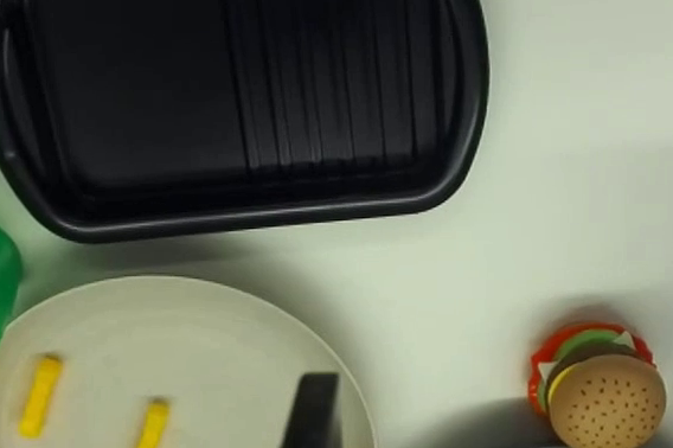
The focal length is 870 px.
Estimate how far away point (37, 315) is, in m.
0.48
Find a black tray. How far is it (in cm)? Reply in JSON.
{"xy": [228, 68], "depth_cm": 45.7}
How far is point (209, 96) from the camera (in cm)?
46.3
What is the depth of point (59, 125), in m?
0.46
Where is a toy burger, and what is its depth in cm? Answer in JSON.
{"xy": [596, 391], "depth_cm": 49.4}
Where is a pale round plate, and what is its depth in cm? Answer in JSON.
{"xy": [180, 340], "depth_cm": 51.7}
